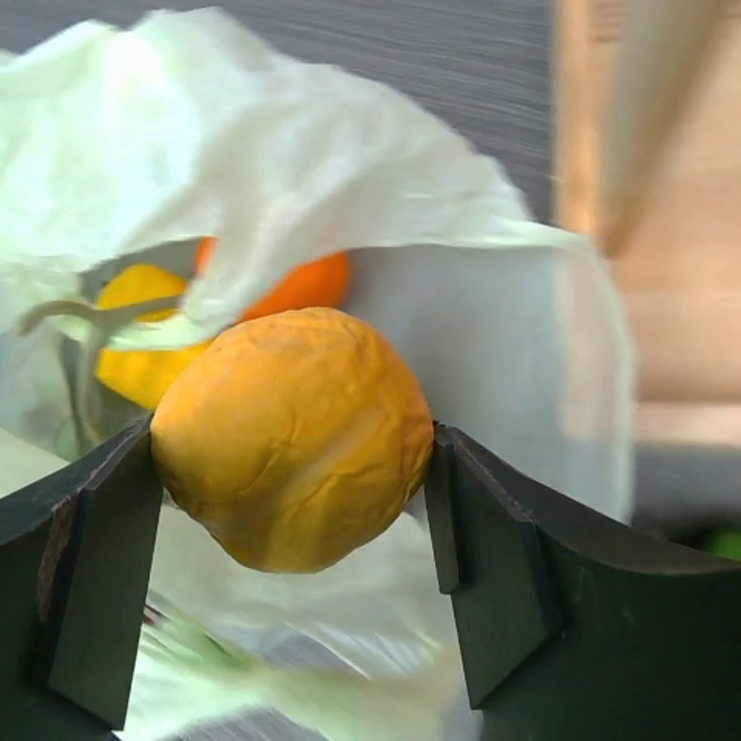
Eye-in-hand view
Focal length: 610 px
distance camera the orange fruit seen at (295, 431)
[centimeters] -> 11.9cm.
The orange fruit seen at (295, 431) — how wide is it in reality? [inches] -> 2.1in.
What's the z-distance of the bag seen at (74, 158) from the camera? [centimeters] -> 17.4cm.
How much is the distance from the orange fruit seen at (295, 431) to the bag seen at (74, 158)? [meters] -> 0.112m.
